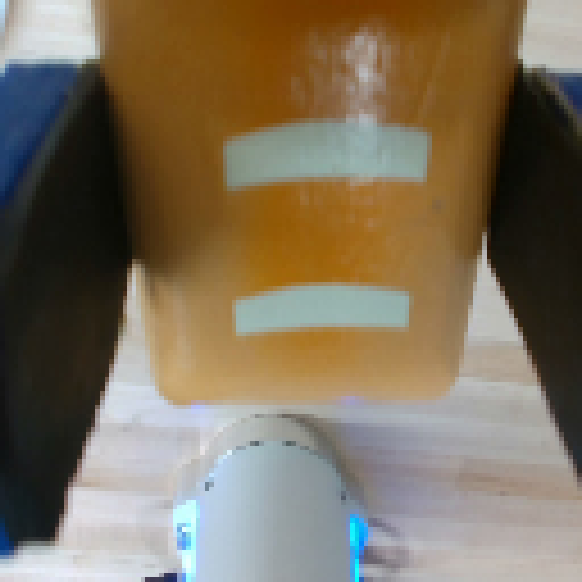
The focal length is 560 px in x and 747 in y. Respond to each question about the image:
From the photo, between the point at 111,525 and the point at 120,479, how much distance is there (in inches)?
2.09

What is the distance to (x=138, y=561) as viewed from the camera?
575mm

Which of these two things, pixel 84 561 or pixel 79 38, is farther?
pixel 84 561

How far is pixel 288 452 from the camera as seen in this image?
448 mm

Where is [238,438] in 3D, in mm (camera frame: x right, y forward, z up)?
(-43, 459, -91)

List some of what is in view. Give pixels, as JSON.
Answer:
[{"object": "bread", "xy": [320, 206]}]

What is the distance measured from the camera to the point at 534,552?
58.1 cm

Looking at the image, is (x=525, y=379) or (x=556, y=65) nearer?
(x=556, y=65)

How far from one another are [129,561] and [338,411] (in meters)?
0.260

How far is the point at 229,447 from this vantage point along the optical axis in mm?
458

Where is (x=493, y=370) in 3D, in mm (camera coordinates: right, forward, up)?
(165, 461, -50)

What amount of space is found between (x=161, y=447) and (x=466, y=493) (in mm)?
285

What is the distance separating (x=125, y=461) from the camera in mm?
505

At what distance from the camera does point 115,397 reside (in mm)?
466

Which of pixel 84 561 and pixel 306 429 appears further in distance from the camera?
pixel 84 561

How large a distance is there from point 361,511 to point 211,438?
0.146 meters

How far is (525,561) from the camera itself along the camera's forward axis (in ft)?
1.927

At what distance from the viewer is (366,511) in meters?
0.529
